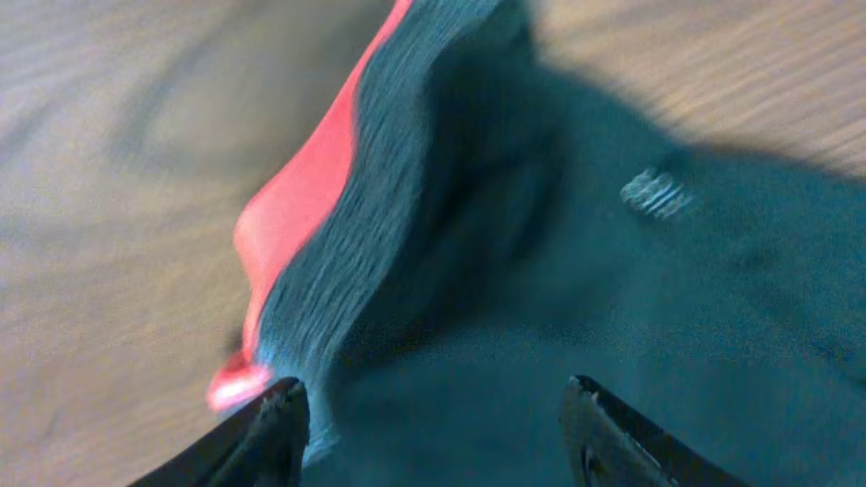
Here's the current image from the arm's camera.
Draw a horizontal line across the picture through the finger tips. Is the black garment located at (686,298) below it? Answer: No
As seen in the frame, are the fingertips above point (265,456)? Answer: Yes
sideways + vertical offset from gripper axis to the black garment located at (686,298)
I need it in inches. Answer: 4.2 in right, 1.2 in down
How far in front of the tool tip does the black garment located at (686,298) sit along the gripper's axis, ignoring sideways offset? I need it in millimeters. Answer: About 85 mm
